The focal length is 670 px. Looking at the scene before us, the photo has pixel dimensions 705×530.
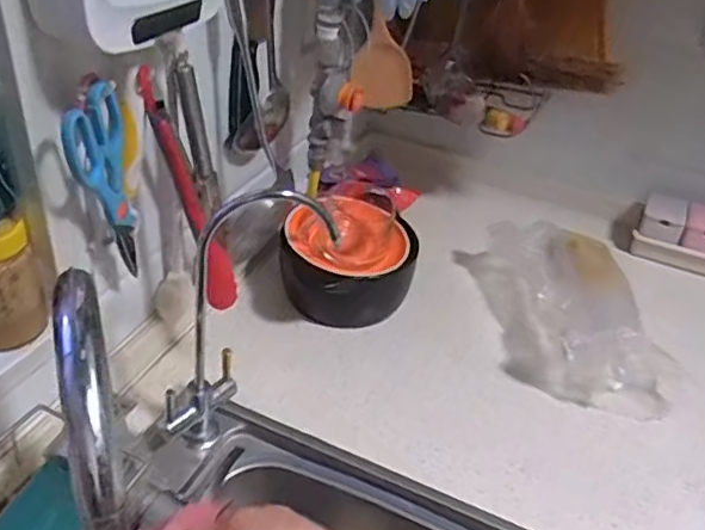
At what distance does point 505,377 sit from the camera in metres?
0.798

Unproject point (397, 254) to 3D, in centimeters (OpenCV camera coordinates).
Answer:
(5.8, -1.3, 85.8)

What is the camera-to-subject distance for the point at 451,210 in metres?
1.116

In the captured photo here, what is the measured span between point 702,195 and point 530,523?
745 millimetres

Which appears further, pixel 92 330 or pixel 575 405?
pixel 575 405

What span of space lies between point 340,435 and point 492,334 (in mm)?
252

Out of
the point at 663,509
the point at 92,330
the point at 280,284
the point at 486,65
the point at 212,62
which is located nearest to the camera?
the point at 92,330

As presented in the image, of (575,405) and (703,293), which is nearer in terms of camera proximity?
(575,405)

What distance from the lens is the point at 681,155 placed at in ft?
3.348

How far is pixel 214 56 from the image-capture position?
72.6 cm

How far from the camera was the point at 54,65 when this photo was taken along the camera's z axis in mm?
521

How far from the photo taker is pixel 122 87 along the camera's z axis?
568 millimetres

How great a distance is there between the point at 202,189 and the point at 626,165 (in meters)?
0.726

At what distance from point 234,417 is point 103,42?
15.52 inches

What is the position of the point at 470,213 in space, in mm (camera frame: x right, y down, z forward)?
(197, -87, 1114)

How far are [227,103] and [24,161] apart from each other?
10.95 inches

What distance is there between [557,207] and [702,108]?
0.866 feet

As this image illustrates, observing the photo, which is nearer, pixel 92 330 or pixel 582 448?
pixel 92 330

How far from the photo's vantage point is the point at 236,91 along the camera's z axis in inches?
29.88

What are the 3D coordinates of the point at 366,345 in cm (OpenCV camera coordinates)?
(1.8, 9.8, 81.6)

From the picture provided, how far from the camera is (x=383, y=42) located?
0.904 metres

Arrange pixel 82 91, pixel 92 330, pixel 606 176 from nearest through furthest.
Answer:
pixel 92 330
pixel 82 91
pixel 606 176

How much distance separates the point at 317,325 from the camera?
844mm
